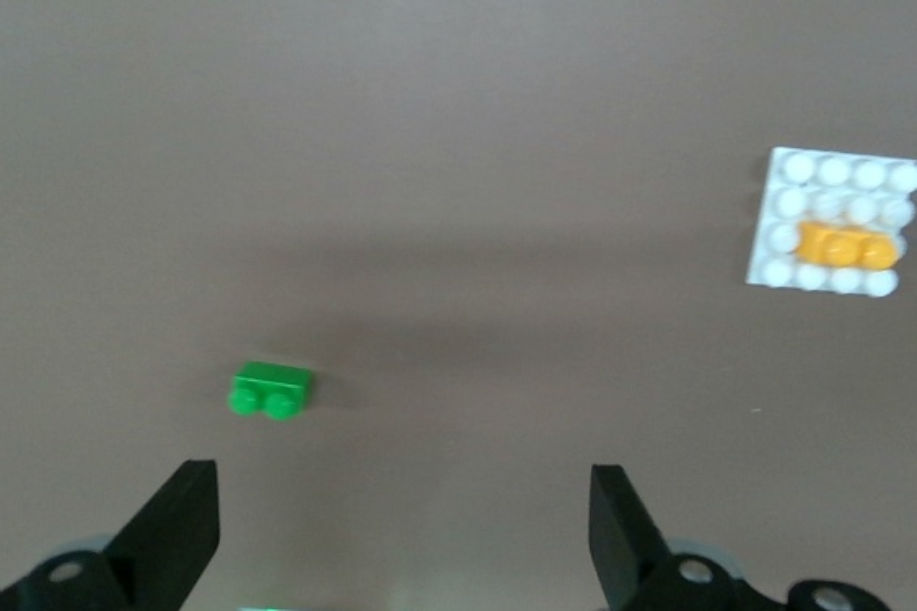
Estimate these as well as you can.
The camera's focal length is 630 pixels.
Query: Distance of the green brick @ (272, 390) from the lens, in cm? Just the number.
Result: 57.3
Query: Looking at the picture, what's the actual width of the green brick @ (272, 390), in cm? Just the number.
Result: 7.0
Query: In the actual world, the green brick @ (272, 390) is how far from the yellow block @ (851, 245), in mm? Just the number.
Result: 523
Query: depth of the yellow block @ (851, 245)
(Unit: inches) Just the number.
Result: 21.1
